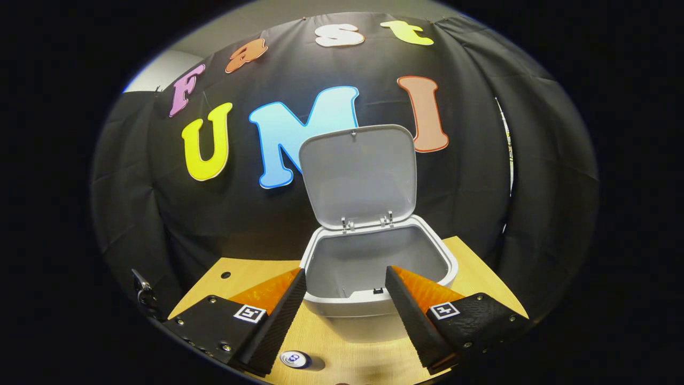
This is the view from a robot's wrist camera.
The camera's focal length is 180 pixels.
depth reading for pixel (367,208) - 0.291m.
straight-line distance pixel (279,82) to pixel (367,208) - 0.501m.
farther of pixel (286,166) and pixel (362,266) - Pixel (286,166).
